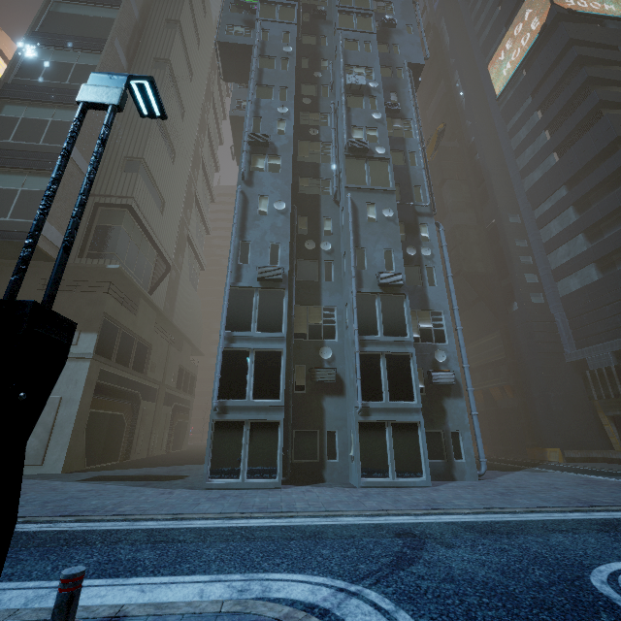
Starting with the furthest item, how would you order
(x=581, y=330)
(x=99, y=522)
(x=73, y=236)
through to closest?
(x=581, y=330), (x=99, y=522), (x=73, y=236)

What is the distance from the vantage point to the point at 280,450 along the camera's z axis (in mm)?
12414

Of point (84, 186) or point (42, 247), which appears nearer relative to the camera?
point (84, 186)

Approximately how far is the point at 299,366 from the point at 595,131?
30.8 meters

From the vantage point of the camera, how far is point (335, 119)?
71.8 ft

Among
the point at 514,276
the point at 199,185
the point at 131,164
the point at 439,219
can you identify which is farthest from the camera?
the point at 199,185

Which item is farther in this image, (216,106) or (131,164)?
(216,106)

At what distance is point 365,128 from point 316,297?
11646mm

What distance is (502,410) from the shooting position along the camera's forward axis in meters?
29.5

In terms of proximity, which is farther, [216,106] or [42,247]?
[216,106]

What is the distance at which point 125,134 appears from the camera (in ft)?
81.1

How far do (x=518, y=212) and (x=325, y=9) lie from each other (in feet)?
85.8

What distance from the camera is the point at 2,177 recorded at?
1922cm

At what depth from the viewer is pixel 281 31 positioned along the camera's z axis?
73.9 ft

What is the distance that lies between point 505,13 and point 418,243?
39090mm

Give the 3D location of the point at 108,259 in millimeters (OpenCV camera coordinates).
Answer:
(-13489, -3397, 20703)

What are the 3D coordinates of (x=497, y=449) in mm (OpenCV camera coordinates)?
(17549, 13082, 29172)

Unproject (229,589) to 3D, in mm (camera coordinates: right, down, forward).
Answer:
(-1159, 3990, 4441)

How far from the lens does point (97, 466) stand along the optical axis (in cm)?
1925

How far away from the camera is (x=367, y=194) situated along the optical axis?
1775cm

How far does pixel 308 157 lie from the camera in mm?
20531

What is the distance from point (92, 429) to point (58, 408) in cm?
252

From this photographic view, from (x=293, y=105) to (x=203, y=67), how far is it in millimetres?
28939
